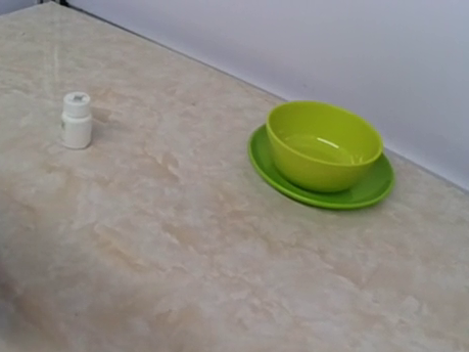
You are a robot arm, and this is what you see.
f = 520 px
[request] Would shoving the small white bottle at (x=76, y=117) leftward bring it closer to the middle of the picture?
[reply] No
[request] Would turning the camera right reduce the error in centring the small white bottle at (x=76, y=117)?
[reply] No
